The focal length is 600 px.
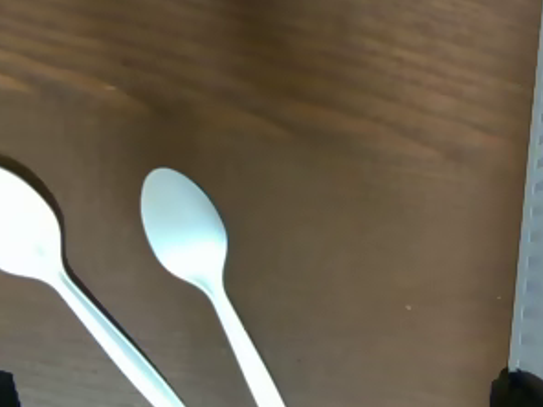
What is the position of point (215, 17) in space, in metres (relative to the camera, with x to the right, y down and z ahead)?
(-0.031, -0.103, 0.328)

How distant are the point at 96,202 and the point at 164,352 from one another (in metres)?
0.08

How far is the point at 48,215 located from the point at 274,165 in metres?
0.12

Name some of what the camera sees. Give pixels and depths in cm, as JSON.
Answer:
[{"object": "spoons", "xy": [188, 235], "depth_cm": 29.9}]

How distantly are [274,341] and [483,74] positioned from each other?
0.20 m

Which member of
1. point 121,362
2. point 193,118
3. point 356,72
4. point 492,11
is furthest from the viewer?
point 492,11

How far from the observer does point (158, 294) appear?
0.30 meters

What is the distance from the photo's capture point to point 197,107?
31.7 centimetres

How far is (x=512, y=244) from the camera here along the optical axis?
33.5 centimetres

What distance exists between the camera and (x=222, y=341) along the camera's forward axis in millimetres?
299

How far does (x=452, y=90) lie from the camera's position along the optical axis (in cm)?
34.4

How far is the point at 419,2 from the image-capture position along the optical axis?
351 millimetres

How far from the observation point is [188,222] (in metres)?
0.30

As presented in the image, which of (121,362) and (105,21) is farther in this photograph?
(105,21)

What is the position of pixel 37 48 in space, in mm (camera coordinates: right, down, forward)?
(-124, -82, 308)

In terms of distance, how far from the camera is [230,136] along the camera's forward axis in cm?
31.7

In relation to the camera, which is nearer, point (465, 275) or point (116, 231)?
point (116, 231)

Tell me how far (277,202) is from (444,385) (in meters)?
0.13
